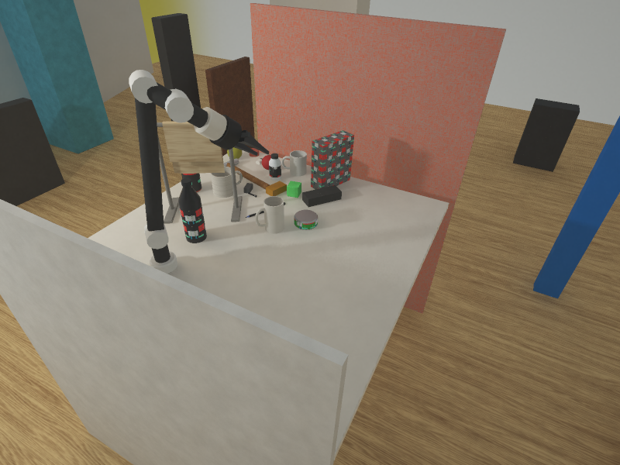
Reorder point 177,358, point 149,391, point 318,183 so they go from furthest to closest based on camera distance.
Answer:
1. point 318,183
2. point 149,391
3. point 177,358

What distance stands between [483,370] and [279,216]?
131.7 cm

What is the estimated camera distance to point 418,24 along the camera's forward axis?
4.691ft

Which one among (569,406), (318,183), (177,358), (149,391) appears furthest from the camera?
(569,406)

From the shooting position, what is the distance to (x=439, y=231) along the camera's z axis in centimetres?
184.4

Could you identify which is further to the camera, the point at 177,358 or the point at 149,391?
the point at 149,391

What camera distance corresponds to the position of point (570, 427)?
5.489 feet

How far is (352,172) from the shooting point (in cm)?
189.9

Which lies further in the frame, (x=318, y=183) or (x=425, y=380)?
(x=425, y=380)

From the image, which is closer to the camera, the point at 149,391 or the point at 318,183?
the point at 149,391

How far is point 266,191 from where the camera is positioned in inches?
61.39

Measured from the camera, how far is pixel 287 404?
0.639 metres

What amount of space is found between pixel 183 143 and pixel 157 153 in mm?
310

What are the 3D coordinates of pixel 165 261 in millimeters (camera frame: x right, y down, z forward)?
(-433, 87, 1167)

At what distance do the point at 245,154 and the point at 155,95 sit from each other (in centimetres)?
96.6

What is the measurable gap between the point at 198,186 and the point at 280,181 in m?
0.327

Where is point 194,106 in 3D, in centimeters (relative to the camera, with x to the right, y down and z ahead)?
(-27.0, -29.6, 91.4)

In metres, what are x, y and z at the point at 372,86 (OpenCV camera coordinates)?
(0.261, -0.612, 1.631)

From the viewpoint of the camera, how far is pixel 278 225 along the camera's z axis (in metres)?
1.338

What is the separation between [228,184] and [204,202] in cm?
11.5

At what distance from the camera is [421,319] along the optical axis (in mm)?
2132

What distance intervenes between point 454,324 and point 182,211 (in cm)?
158.3

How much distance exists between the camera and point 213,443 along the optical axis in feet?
3.021
